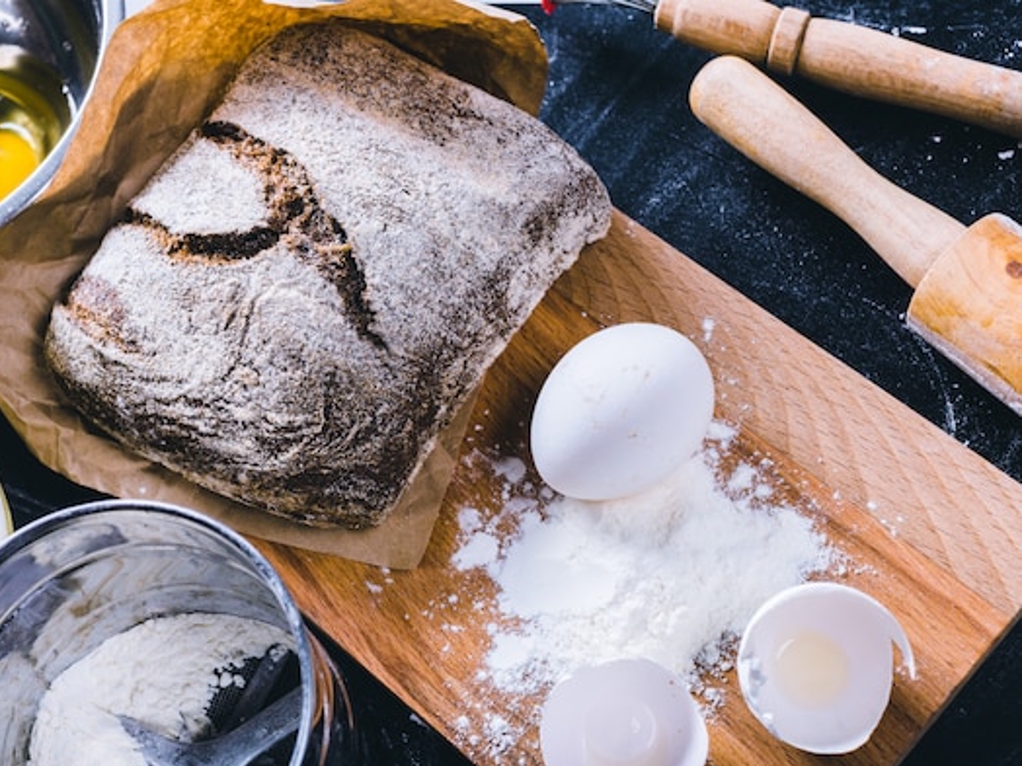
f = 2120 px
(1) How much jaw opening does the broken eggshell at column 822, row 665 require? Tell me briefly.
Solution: Something like 1.8 inches.
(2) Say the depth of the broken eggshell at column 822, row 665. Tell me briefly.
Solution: About 23.9 inches.
